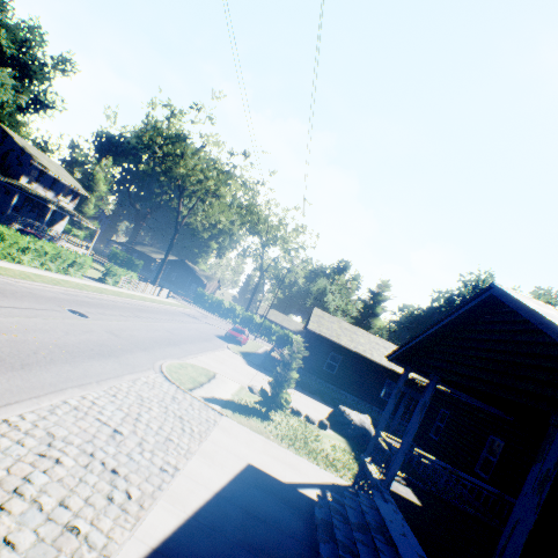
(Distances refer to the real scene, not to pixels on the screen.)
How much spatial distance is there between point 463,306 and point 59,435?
949 cm

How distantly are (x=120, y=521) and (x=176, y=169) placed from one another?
44.3 m

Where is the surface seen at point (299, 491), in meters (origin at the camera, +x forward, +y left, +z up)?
(10.04, -0.52, -5.85)

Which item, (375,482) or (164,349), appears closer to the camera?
(375,482)

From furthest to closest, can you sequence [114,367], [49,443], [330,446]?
[330,446] → [114,367] → [49,443]

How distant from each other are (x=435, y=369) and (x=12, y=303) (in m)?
15.1

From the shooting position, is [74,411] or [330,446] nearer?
[74,411]

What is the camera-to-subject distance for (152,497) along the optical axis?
21.5 feet

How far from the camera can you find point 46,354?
10.4 m

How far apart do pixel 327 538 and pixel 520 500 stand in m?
3.91

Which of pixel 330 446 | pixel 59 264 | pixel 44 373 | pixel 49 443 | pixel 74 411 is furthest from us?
pixel 59 264

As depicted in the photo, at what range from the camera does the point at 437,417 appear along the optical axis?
2065cm

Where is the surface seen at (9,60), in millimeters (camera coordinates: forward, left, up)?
(53409, 40438, 32564)

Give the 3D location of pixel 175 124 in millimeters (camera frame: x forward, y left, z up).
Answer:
(41984, 11983, 17521)

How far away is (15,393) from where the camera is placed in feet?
24.8

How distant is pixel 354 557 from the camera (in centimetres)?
711

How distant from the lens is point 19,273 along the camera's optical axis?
19.0 metres

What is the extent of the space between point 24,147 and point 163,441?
45.1 meters

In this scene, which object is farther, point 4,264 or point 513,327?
point 4,264

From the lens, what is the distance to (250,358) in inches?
1214

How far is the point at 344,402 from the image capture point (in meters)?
31.1

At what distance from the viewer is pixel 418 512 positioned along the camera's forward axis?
32.8ft

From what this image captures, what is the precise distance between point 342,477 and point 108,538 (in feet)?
31.5
